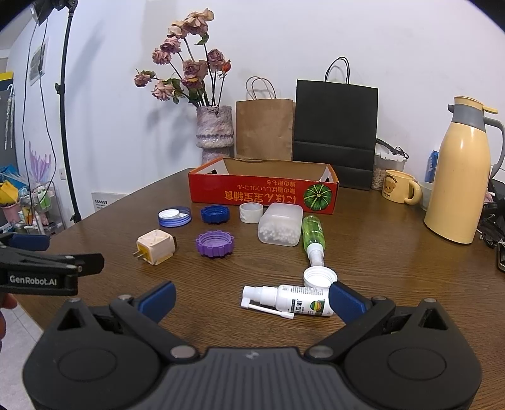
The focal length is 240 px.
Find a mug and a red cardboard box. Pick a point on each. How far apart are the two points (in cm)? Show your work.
Mug: at (397, 185), depth: about 57.8 cm
Red cardboard box: at (225, 181), depth: about 50.9 cm
Difference across the image: about 47.7 cm
Depth difference = 57.8 - 50.9 = 6.9 cm
Straight-line distance = sqrt(difference across the image^2 + depth difference^2) = sqrt(47.7^2 + 6.9^2) = 48.2 cm
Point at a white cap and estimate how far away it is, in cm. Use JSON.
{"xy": [316, 276], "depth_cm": 27.8}
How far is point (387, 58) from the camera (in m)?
0.565
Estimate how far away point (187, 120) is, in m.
0.887
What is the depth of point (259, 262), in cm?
33.4
